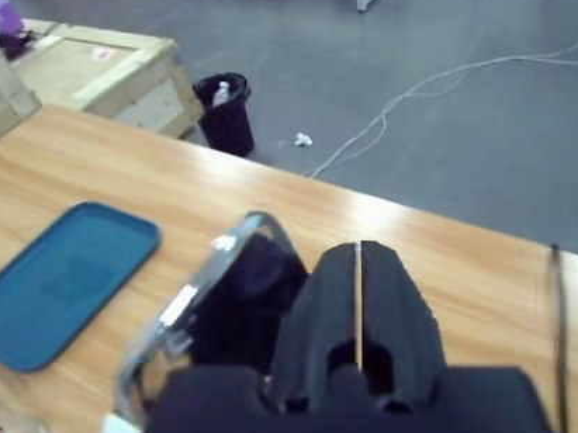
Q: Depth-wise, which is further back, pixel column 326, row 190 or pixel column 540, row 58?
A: pixel column 540, row 58
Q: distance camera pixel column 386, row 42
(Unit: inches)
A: 95.6 inches
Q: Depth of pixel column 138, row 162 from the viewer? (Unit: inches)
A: 28.9 inches
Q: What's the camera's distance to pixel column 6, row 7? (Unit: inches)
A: 63.1 inches
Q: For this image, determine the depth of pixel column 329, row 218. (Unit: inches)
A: 22.6 inches
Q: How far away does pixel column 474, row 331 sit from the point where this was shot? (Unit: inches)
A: 16.6 inches
